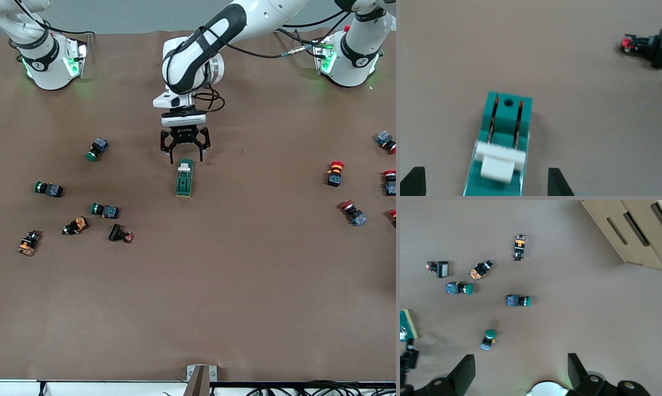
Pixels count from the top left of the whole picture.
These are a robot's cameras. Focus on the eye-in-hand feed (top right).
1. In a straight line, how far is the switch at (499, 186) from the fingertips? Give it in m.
Around 0.011 meters
